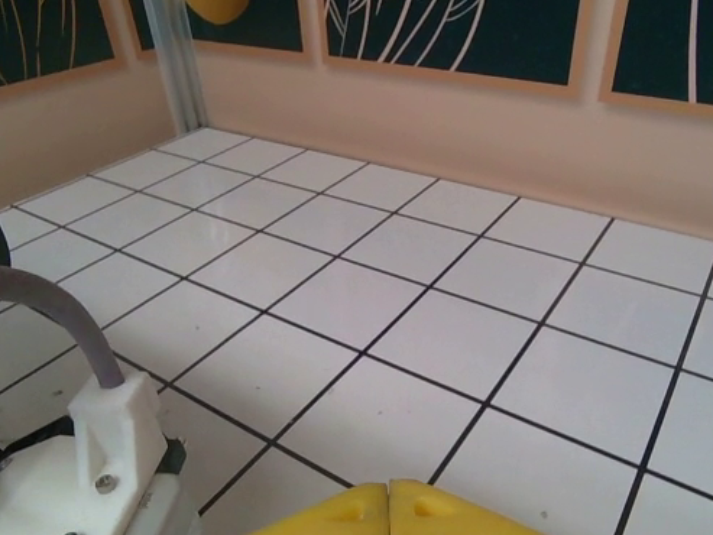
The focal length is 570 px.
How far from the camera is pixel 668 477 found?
0.312 metres

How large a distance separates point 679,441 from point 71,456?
32.9 cm

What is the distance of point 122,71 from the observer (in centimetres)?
83.6

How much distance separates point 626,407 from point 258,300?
0.975 feet

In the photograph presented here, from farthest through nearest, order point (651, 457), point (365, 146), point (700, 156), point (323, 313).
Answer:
point (365, 146), point (700, 156), point (323, 313), point (651, 457)

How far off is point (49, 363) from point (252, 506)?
219mm

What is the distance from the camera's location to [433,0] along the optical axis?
62.5 centimetres

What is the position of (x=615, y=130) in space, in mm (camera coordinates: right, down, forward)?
(257, -135, 566)

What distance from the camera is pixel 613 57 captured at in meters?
0.540

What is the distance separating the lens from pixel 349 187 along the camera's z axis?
2.195 ft

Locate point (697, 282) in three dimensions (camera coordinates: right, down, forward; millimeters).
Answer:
(287, 13, 469)

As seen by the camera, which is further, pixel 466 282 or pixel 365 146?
pixel 365 146

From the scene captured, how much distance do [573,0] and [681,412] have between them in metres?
0.390

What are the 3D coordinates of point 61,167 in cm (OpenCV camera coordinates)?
(-39.8, -13.5, 78.9)

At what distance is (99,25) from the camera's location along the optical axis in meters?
0.793

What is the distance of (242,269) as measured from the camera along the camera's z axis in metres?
0.532

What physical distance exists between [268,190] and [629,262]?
0.398 meters

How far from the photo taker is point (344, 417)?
1.215ft

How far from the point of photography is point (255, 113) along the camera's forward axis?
866 mm

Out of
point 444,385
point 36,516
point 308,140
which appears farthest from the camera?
point 308,140

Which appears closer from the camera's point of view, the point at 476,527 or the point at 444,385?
the point at 476,527

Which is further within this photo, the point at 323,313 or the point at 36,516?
the point at 323,313

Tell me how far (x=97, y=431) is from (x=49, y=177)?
0.711 metres
